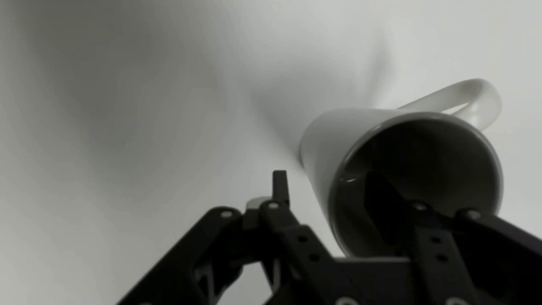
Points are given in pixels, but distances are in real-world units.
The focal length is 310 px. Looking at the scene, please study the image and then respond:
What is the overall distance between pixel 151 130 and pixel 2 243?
6.39 inches

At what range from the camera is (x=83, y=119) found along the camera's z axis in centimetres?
24.3

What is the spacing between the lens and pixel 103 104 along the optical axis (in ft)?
0.793

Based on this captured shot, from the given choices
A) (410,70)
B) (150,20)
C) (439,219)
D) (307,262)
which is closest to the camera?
(307,262)

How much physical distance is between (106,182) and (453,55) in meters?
0.302

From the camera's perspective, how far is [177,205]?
26.5cm

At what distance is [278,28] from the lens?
0.779 feet

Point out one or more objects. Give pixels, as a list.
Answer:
- mug [324,141]

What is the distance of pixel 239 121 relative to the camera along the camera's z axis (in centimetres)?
25.2

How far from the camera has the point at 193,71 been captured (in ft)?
0.789

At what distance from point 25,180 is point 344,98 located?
0.267 meters

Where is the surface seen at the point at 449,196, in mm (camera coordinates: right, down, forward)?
(98, 24, 173)

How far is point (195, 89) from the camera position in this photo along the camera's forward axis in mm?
244

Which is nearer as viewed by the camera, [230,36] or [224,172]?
[230,36]

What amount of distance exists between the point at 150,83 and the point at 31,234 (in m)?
0.166

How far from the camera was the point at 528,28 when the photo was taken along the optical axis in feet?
0.828

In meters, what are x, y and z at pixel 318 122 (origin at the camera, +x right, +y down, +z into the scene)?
(0.035, -0.024, 0.238)

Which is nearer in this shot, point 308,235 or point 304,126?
point 308,235
